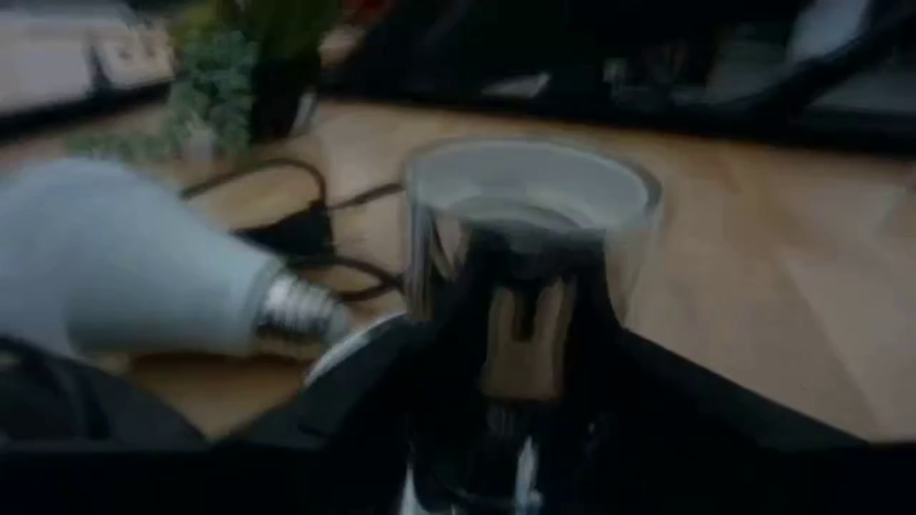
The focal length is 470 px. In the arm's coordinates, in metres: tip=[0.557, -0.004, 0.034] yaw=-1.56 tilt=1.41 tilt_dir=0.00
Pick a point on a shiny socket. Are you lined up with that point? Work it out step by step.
Shiny socket: at (523, 272)
Spot straight below the gripper: (489, 444)
Gap right in the picture ≈ -0.001 m
Gap up in the picture ≈ -0.016 m, after correcting for the viewing angle (in raw pixels, the point is above the landing spot)
Picture right, in the arm's axes = (cos(yaw), sin(yaw)) = (cos(-1.56), sin(-1.56)) = (0.011, -1.000)
Picture up, in the arm's axes = (-sin(yaw), cos(yaw)) = (1.000, 0.011)
Move = gap right * picture right + gap up * picture up = -0.001 * (0.011, -1.000) + (-0.016) * (1.000, 0.011) = (-0.016, 0.001) m
Goal = tip + move = (0.557, -0.004) + (-0.016, 0.001) = (0.541, -0.003) m
Length of the move = sqrt((-0.016)^2 + 0.001^2) = 0.016 m
Lined up (within 0.02 m)? 0.016 < 0.02, so yes
